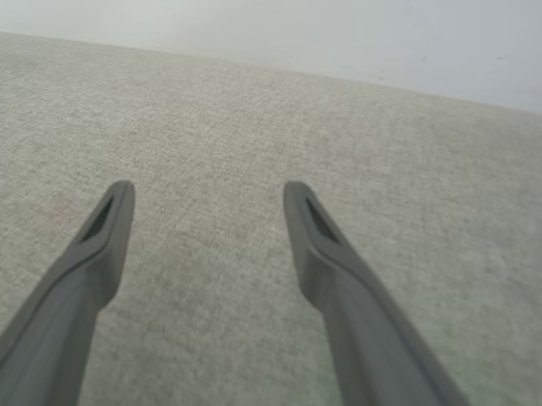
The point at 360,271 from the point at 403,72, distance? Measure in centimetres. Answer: Roughly 40.7cm in a straight line.
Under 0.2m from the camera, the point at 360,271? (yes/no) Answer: yes
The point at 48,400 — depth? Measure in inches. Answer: About 2.3in.
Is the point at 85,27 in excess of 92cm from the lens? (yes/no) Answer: no
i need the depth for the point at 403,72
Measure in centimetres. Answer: About 43.5cm from the camera.
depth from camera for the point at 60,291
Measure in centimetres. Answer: Around 7.0cm.
